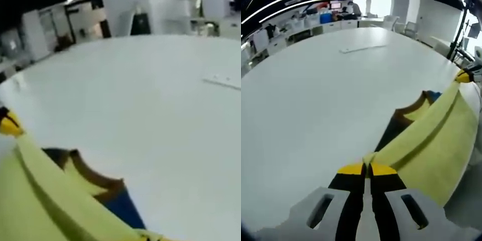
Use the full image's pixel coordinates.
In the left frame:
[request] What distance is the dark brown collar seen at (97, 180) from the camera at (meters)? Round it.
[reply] 0.26 m
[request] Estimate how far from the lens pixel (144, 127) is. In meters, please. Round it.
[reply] 0.34 m
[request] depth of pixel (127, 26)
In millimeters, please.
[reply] 1464 mm
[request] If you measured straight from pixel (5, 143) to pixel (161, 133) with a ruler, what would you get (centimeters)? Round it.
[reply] 41 cm
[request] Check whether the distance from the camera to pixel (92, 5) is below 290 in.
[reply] Yes
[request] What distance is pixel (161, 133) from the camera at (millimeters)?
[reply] 311 mm
